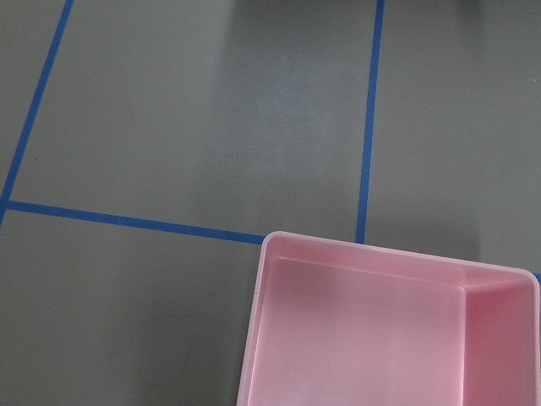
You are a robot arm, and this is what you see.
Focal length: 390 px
Q: What distance is the spot at pixel column 455, row 276 from the camera at? (Unit: cm) Number only.
A: 39.5
Q: Distance of the spot at pixel column 133, row 106 relative to the spot at pixel column 490, row 271? (Unit: cm) Number only.
A: 42.3
Q: Depth estimate for the spot at pixel column 295, row 57, please. (Unit: cm) Number only.
A: 49.9
Q: What's farther from the viewpoint: the spot at pixel column 490, row 271 or the spot at pixel column 132, row 277?
A: spot at pixel column 132, row 277
Q: Work out how far the spot at pixel column 47, row 293 is from the camera's viewpoint. (Unit: cm) Number only.
A: 41.7
Q: Estimate the distance between the camera and the spot at pixel column 137, row 205. (Unit: cm) Number only.
A: 44.4
